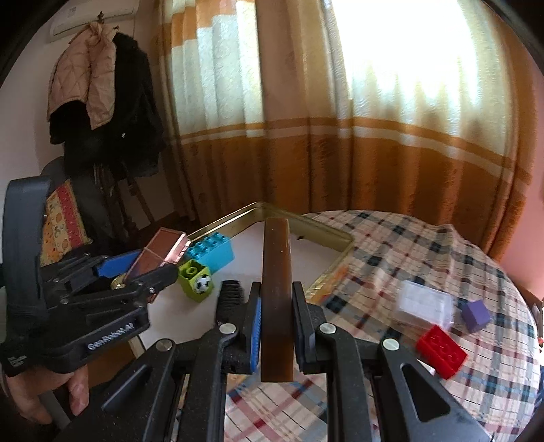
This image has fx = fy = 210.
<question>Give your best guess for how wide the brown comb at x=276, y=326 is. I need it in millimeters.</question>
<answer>16mm</answer>
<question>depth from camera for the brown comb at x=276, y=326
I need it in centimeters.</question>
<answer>9.7cm</answer>
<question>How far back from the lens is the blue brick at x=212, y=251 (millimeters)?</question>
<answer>276mm</answer>
